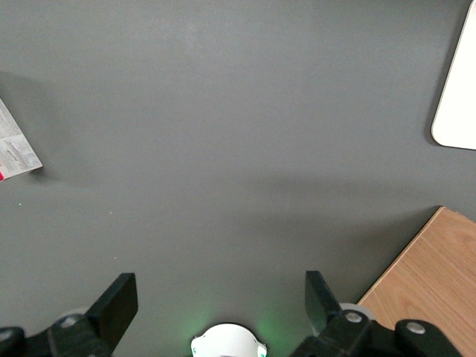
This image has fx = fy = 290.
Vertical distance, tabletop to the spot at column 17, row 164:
0.057m.
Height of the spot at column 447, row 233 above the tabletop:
0.072m.
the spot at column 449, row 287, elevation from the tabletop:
0.165m.
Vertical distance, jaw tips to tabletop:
0.431m.
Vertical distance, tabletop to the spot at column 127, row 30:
0.000m.
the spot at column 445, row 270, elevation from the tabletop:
0.136m.
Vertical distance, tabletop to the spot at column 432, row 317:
0.187m.
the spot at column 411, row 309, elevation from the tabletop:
0.150m.
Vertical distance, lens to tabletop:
0.570m.
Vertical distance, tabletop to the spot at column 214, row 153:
0.000m.
